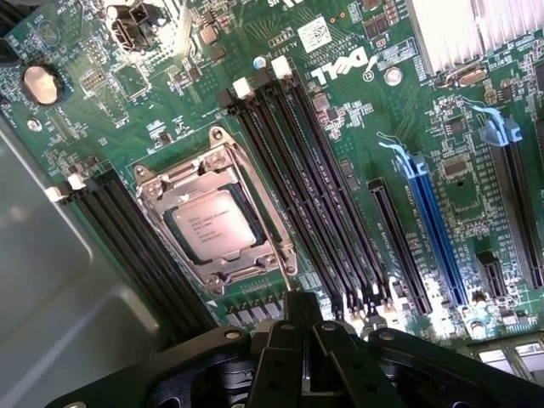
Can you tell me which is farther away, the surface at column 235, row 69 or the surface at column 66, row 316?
the surface at column 66, row 316
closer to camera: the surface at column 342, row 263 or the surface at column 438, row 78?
the surface at column 438, row 78
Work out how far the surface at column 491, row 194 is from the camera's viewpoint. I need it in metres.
approx. 0.172 meters
